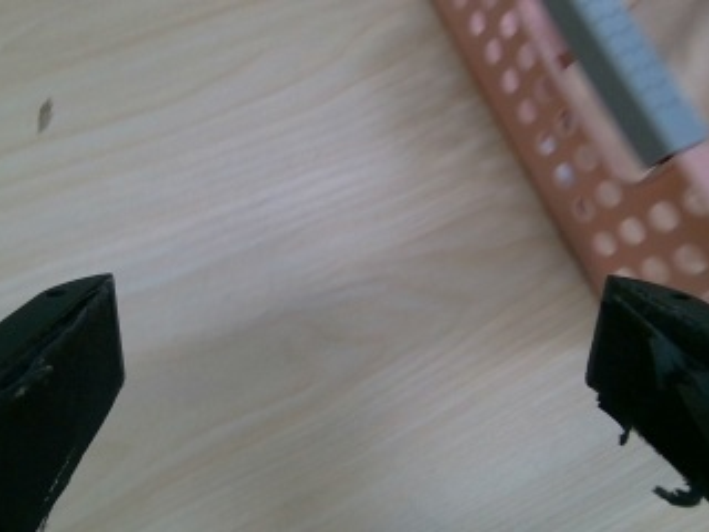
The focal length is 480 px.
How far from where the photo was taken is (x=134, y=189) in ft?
0.640

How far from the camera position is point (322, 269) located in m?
0.197

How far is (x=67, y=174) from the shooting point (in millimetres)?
193

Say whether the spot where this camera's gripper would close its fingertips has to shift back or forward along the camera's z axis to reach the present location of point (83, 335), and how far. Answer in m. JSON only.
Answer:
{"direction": "back", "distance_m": 0.041}

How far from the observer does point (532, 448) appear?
19.1 centimetres

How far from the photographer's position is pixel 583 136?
0.175 metres

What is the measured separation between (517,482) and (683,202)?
0.112 m

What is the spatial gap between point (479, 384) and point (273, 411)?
0.081 metres

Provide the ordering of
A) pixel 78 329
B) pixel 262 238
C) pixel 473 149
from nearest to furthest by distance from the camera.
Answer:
pixel 78 329 < pixel 262 238 < pixel 473 149

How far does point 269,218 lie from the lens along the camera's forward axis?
199 millimetres

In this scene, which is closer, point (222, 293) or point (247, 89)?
point (222, 293)

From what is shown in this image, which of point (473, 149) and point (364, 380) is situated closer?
point (364, 380)

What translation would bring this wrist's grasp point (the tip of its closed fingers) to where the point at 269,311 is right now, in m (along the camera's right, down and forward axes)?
(-0.033, 0.011, 0.076)

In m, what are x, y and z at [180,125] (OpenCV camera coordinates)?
(-0.077, -0.062, 0.205)

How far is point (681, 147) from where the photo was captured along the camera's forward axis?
0.429 feet

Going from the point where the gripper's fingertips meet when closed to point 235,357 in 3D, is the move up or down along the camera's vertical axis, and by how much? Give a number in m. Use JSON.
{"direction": "down", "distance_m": 0.028}

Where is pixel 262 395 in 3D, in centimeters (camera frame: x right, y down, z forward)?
(-3.6, 5.0, 18.2)

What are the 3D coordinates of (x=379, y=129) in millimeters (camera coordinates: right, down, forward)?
(11, -61, 216)

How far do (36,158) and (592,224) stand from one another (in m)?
0.227

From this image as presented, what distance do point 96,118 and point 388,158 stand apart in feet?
0.425

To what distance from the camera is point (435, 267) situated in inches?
8.01

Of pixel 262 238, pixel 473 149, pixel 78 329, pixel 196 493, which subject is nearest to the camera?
pixel 78 329

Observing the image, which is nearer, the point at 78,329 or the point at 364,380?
the point at 78,329

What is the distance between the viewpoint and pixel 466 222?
0.210m

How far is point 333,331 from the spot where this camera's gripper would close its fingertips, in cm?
8.0

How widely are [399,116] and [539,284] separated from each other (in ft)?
0.310

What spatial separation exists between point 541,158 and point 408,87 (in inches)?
2.63
